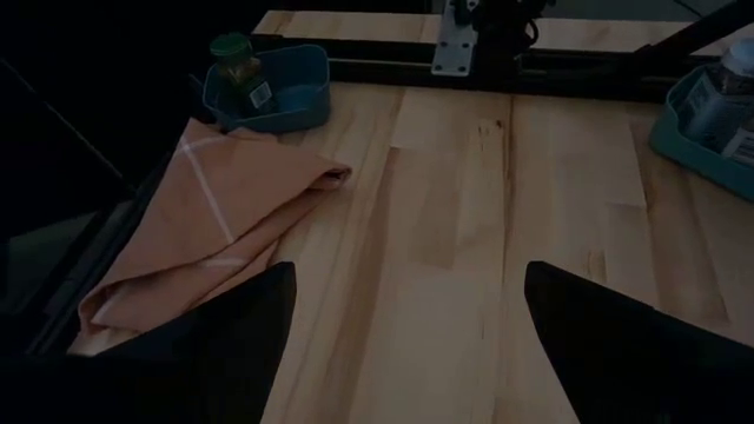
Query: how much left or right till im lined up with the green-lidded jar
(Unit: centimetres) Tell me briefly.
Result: Estimate: 17.4 cm left.
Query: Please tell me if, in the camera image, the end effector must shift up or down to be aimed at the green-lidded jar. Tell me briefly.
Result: That's a move up.
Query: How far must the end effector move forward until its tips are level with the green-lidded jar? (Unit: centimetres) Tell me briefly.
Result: Around 37.7 cm forward.
